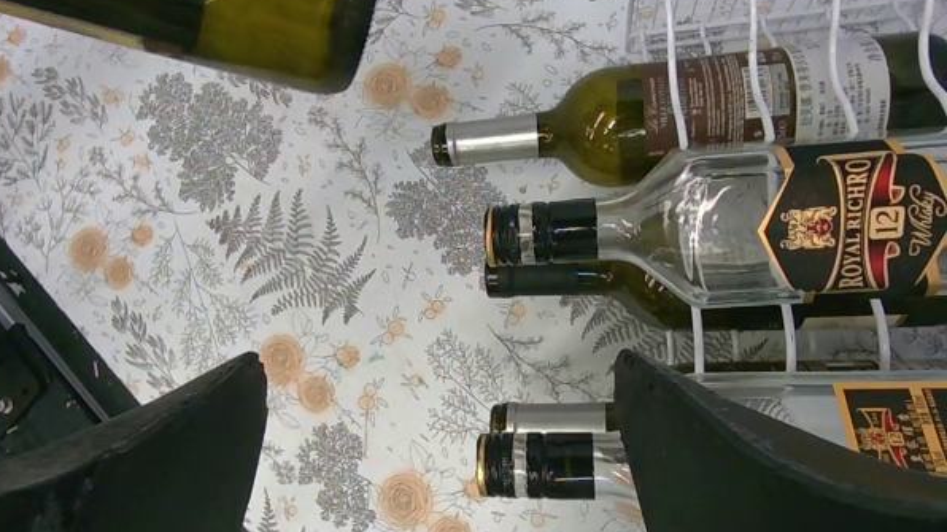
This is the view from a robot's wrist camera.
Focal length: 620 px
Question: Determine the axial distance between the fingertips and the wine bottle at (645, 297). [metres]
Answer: About 0.144 metres.

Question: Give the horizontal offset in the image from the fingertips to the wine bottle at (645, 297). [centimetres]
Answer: Right 11.8 centimetres.

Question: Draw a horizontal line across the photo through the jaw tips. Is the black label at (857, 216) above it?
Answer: Yes.

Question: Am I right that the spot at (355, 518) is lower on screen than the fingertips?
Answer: Yes.

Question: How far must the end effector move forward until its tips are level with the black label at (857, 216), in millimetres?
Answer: About 91 millimetres.

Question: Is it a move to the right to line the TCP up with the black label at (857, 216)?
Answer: Yes.

